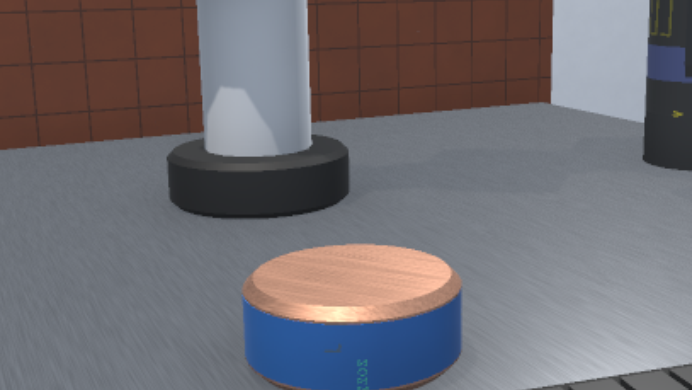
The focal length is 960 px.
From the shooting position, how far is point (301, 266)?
38.2 cm

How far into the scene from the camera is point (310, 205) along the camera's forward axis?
0.600 metres

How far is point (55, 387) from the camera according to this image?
14.32 inches

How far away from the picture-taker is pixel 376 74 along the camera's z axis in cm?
97.3

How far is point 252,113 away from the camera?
600mm

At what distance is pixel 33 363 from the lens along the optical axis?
386mm

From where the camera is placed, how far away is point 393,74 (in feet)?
3.218

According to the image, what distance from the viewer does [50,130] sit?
857 millimetres

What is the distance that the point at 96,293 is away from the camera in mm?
466
